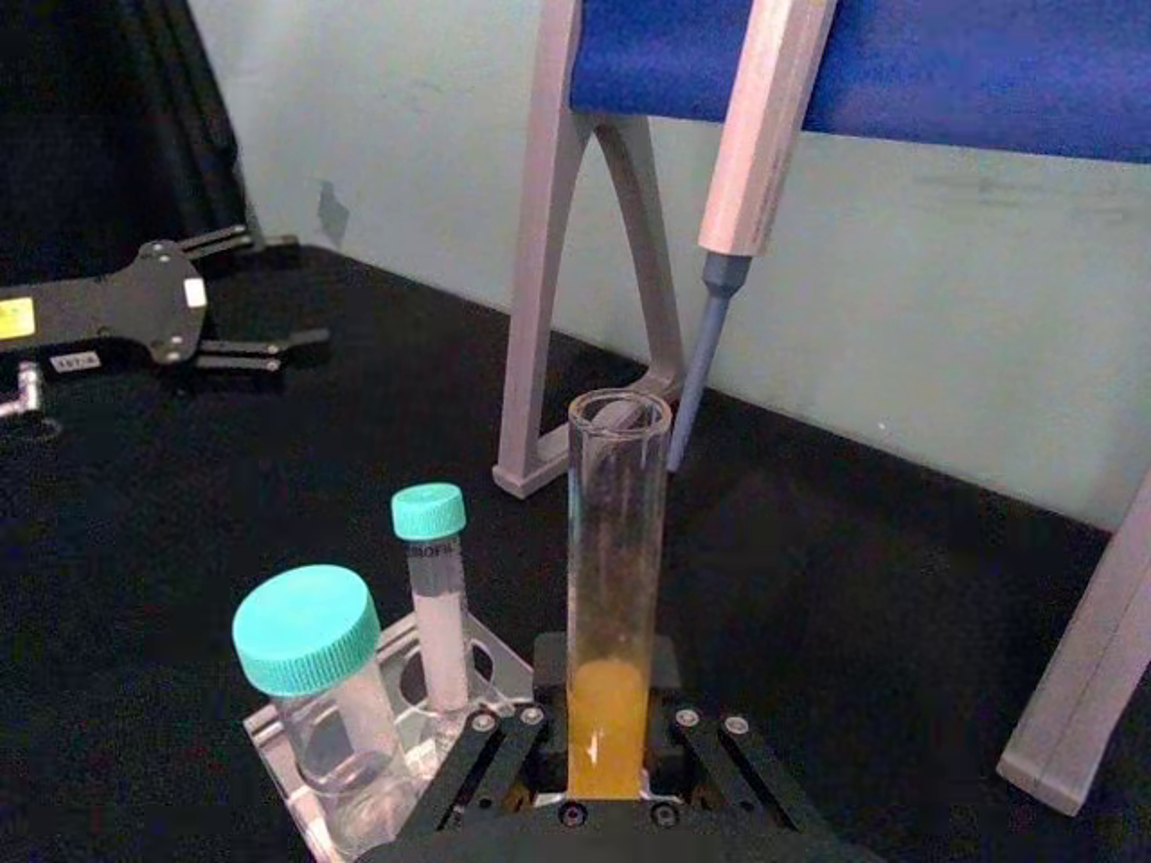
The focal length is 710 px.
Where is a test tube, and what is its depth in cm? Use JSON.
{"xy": [617, 468], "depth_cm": 11.2}
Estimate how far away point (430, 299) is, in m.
0.669
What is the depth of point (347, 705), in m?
0.181
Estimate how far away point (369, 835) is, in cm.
20.4
